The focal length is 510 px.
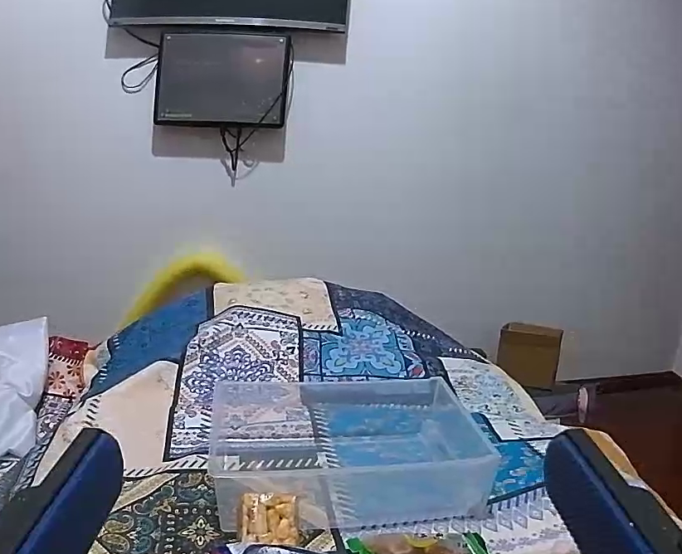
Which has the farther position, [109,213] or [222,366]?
[109,213]

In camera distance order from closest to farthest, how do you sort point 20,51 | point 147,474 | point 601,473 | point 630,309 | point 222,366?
point 601,473
point 147,474
point 222,366
point 20,51
point 630,309

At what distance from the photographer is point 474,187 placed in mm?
1671

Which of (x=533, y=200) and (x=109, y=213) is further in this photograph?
(x=533, y=200)

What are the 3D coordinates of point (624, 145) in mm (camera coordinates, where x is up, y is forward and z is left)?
(516, 1724, -1103)

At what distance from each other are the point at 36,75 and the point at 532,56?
1.672m

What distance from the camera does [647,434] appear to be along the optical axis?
5.642 ft

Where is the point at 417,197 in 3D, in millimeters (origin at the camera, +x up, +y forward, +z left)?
(260, 1650, -252)

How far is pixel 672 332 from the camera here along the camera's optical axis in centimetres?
201.3

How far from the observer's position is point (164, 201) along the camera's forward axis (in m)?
1.524

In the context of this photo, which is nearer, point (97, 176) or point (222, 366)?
point (222, 366)

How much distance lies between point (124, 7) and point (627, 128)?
1.829 meters

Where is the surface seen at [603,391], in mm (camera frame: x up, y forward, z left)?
(-502, 2021, -1172)

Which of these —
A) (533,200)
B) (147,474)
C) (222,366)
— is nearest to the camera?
(147,474)

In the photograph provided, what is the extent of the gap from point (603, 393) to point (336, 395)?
1.891m

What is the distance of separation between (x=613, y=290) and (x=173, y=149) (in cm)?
174.0

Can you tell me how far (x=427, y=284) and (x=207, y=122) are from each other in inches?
35.45

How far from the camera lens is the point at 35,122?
1379 mm

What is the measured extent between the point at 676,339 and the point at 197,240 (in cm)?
213.4

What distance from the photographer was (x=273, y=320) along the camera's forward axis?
78.3cm

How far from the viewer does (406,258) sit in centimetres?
170.0

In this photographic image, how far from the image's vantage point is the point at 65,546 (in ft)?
0.249

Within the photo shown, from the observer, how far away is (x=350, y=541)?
38.1 cm
